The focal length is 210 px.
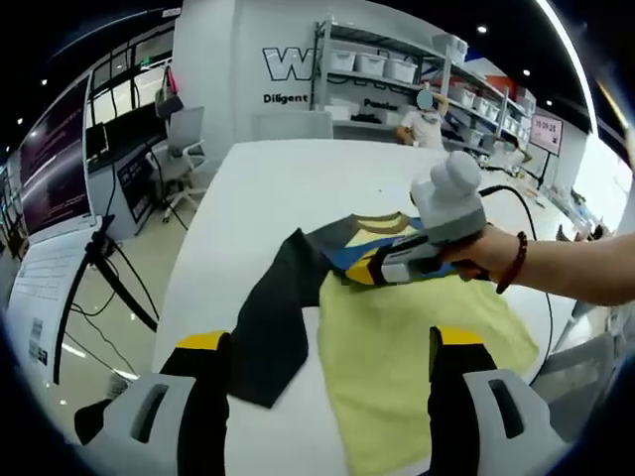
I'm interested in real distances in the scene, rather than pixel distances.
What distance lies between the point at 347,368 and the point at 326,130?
3.776ft

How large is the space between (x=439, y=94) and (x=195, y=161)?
276.4cm

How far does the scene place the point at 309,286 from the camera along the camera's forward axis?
0.965ft

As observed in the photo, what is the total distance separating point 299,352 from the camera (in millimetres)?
221

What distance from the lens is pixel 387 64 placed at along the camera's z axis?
1.608m

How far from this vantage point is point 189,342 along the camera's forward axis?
0.258 feet

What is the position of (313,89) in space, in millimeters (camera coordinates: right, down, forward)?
(-114, -1813, 2110)

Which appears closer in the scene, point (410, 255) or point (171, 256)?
point (410, 255)

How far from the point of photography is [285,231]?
398 mm

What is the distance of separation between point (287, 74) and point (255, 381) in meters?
2.756

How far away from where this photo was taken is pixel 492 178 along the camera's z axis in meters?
0.946

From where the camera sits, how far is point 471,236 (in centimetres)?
16.5

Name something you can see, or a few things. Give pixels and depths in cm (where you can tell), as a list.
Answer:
- black stand [104,268]
- office chair [184,150]: 130.3 cm
- red bracelet [517,261]
- white bench [289,188]: 53.6 cm
- garment [418,348]: 22.5 cm

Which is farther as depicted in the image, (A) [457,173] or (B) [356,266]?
(B) [356,266]

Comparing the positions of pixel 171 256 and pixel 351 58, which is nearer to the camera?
pixel 171 256

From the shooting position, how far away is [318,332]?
247 mm

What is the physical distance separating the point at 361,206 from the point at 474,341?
0.433m

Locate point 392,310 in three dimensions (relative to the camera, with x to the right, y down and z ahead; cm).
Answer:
(9.8, 10.2, 27.0)
